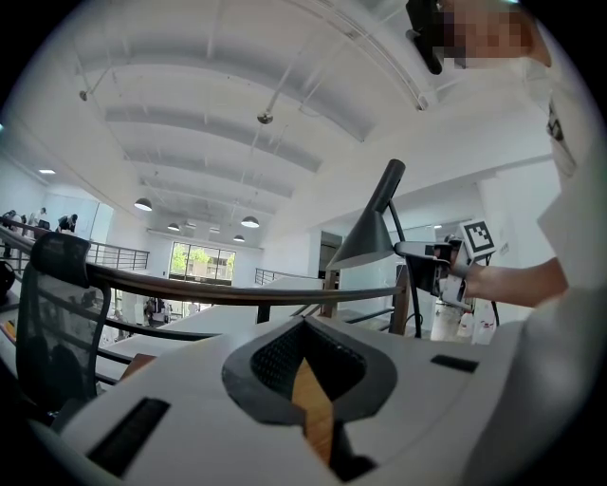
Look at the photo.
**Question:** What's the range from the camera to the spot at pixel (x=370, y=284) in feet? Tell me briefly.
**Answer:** Around 12.7 feet.

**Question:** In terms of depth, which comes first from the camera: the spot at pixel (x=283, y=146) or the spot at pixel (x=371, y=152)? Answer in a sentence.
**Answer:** It's the spot at pixel (x=371, y=152).

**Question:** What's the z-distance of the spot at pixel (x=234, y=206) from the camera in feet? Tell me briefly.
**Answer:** 16.6 feet or so.

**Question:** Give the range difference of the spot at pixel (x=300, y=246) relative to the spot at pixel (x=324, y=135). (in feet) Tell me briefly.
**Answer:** 5.9 feet more distance.

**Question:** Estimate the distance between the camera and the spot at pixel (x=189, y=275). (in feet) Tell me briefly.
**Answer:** Around 18.5 feet.

